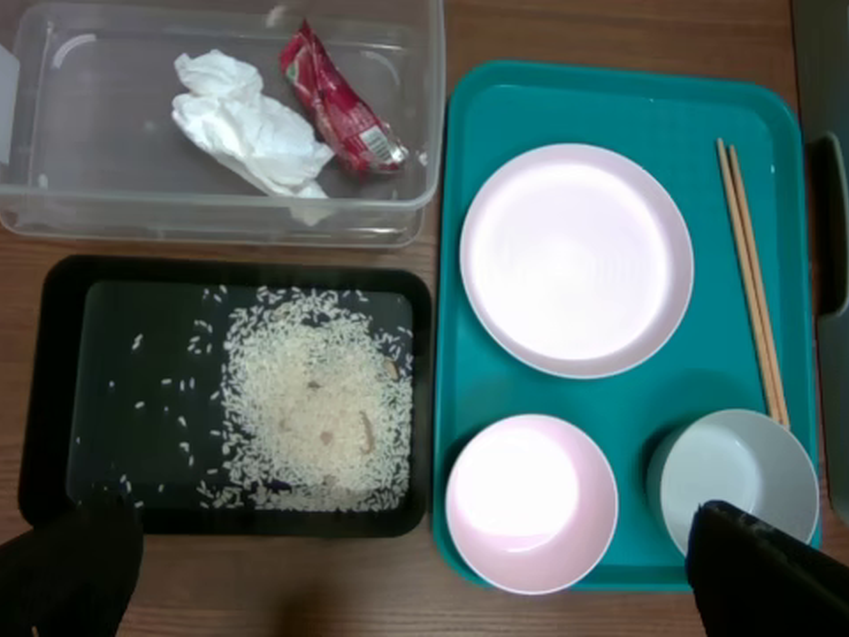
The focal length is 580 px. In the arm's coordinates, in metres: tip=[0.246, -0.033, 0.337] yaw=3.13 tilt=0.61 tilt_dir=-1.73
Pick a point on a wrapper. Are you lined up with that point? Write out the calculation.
Wrapper: pixel (335, 98)
Where the gripper would land, going straight down: (367, 433)
Gap right in the picture ~ -0.030 m
Gap up in the picture ~ 0.252 m
Picture right, in the arm's axes = (cos(yaw), sin(yaw)) = (cos(3.13), sin(3.13)) = (-1.000, 0.012)
Picture up, in the arm's axes = (-sin(yaw), cos(yaw)) = (-0.012, -1.000)
Move = gap right * picture right + gap up * picture up = -0.030 * (-1.000, 0.012) + 0.252 * (-0.012, -1.000) = (0.027, -0.252) m
New position = tip + move = (0.246, -0.033) + (0.027, -0.252) = (0.273, -0.285) m
Length of the move = sqrt(0.027**2 + (-0.252)**2) = 0.253 m
Lined up (within 0.02 m)? 0.253 >= 0.02, so no
